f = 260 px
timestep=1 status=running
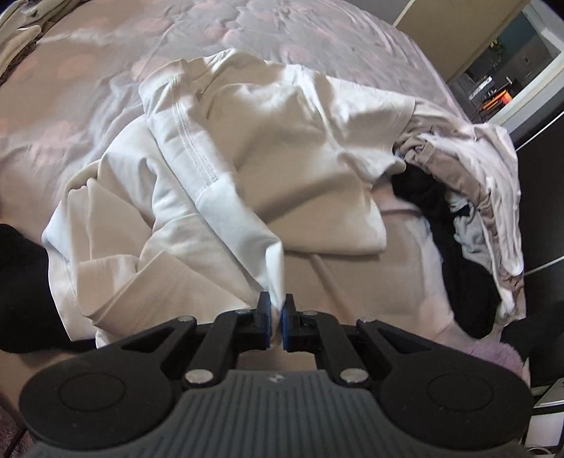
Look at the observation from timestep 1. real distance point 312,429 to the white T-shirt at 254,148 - 10.6 inches.
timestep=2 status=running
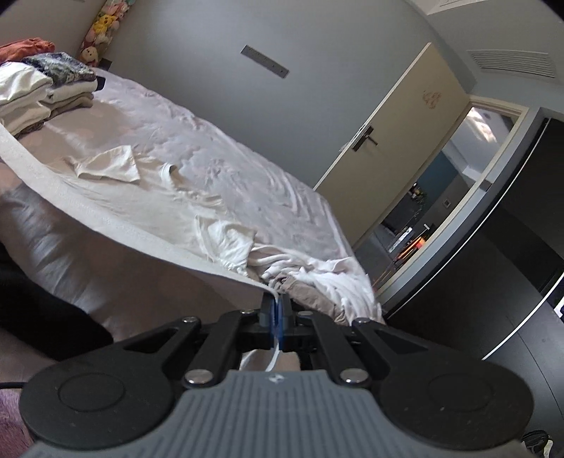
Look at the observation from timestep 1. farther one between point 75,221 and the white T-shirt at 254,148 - The white T-shirt at 254,148.
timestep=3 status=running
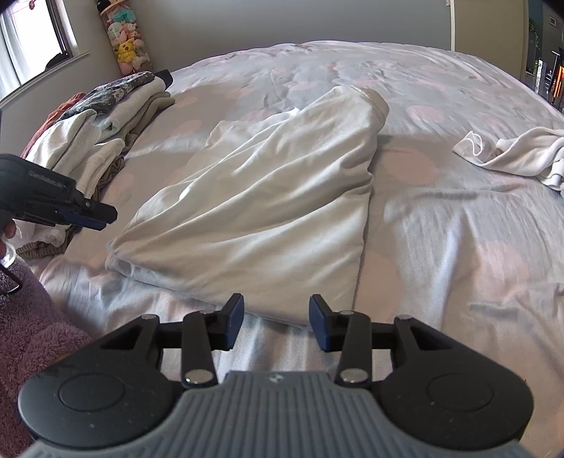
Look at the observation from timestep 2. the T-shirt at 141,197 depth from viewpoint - 21.3 inches.
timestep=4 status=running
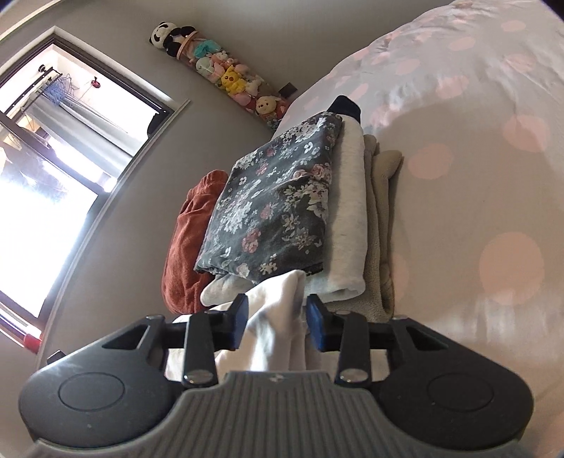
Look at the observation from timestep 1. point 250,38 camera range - 16.1 inches.
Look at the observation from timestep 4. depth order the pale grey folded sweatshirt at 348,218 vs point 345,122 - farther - Point 345,122.
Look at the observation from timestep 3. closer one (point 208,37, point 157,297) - Point 157,297.
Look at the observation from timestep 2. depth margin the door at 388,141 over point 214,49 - 12.4 inches.
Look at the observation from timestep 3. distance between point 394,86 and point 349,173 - 15.4 inches.
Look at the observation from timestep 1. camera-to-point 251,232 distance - 5.5 inches.
